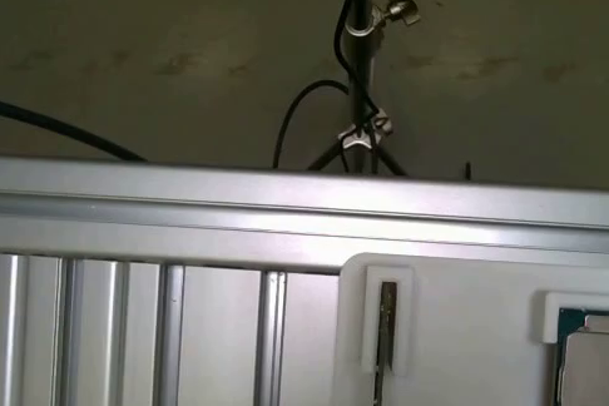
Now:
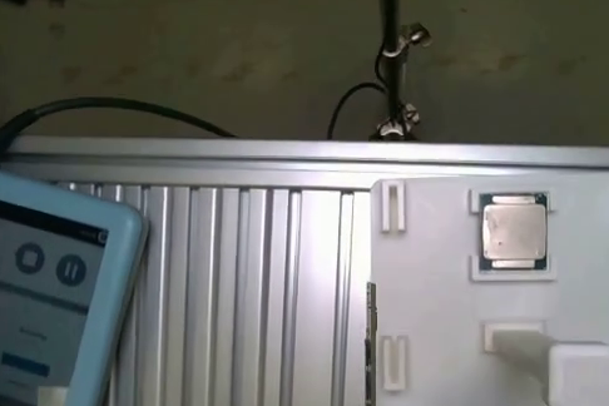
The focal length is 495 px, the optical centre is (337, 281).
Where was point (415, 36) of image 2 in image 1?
[395, 9]
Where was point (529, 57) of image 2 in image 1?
[514, 61]
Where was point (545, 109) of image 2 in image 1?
[532, 122]
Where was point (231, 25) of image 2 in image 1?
[168, 7]
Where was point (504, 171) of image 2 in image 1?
[586, 250]
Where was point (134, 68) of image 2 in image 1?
[48, 52]
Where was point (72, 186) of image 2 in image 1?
out of view
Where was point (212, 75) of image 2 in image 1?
[144, 66]
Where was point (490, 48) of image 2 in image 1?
[470, 49]
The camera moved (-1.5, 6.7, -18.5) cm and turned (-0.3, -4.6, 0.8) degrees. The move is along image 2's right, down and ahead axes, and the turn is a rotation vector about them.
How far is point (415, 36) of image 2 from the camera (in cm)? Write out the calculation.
In image 1: (395, 9)
Lens distortion: small
Without the rotation = (395, 9) rotated by (0.3, 4.6, -0.8) degrees = (432, 1)
Parallax in y = 1 - 36 = -35 px
Pixels from centre = 1 - 281 = -280 px
Depth = (focal length · move down - pixels from centre · move ahead) / parallax = (495 · 6.7 - (-280) · (-18.5)) / (-35) = (3316.5 - 5180) / (-35) = -1863.5 / (-35) = 53.2 cm
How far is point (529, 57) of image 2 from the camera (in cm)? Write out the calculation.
In image 1: (514, 61)
Lens distortion: small
Without the rotation = (514, 61) rotated by (0.3, 4.6, -0.8) degrees = (557, 48)
Parallax in x = 557 - 529 = 28 px
Pixels from centre = 557 - 337 = 220 px
Depth = (focal length · move right - pixels from centre · move ahead) / parallax = (495 · (-1.5) - 220 · (-18.5)) / 28 = (-742.5 - (-4070)) / 28 = 3327.5 / 28 = 118.8 cm
